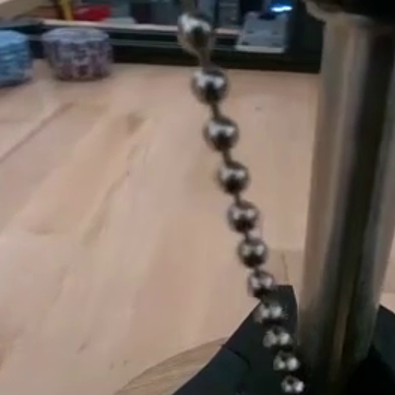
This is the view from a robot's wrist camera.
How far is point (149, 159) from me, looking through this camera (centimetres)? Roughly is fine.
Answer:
About 33 centimetres.
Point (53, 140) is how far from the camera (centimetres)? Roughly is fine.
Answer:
About 36 centimetres.
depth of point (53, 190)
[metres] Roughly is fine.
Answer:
About 0.31 metres.
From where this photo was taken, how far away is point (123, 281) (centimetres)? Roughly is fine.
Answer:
About 24 centimetres.
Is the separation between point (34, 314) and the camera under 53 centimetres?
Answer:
Yes.
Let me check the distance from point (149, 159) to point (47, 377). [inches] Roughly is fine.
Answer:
About 7 inches.
